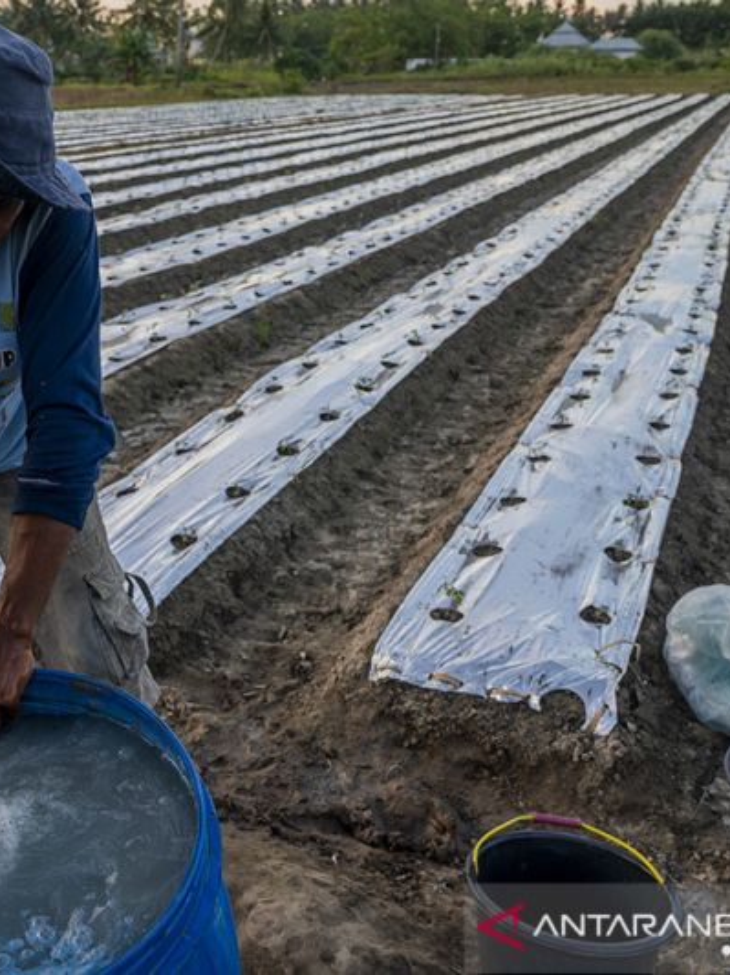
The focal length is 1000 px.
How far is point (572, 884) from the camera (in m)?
1.710
